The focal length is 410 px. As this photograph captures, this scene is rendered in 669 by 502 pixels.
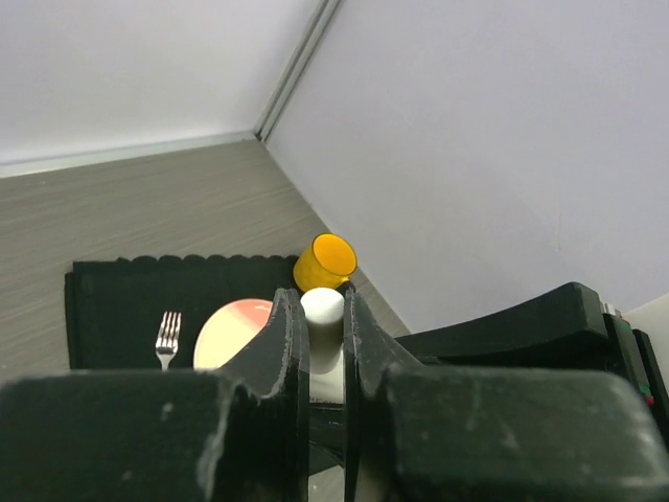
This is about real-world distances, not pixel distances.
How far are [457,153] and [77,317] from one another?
0.621 meters

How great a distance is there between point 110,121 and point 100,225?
0.184m

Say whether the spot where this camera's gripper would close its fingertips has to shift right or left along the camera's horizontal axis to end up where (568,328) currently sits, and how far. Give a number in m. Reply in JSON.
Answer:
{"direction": "right", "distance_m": 0.080}

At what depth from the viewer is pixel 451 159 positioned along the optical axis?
711mm

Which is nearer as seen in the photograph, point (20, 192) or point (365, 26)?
point (20, 192)

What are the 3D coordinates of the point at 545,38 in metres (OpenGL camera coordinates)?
(0.295, 0.302, -0.570)

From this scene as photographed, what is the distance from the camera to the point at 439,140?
0.712m

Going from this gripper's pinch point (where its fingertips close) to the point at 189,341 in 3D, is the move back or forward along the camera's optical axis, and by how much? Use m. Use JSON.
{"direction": "forward", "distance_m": 0.423}

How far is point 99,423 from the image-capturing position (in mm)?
31

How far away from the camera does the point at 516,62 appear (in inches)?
23.66

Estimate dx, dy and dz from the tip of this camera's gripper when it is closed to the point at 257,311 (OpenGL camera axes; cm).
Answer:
(-12.0, -7.3, -50.0)

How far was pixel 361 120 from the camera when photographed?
2.615 ft

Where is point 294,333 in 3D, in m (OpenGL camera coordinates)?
(-0.010, -0.020, -0.102)

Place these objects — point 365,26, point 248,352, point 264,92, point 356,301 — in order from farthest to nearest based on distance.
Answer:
1. point 264,92
2. point 365,26
3. point 356,301
4. point 248,352

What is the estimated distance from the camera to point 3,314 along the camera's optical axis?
1.585 feet

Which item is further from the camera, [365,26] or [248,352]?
[365,26]

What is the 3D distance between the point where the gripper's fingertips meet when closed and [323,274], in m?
0.533

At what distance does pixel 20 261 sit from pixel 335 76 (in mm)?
609

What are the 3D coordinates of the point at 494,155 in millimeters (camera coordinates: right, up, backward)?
(258, 159, -662)

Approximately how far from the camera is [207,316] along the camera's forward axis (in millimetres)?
609

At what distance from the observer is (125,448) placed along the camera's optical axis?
30 millimetres

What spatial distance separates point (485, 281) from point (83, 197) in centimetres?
68.3

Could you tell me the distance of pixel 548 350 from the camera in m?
0.142

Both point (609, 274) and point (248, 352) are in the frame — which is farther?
point (609, 274)

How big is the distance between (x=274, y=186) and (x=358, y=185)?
0.574 ft

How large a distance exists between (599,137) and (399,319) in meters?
0.465

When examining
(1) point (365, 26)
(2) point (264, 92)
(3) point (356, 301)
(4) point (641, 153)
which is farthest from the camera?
(2) point (264, 92)
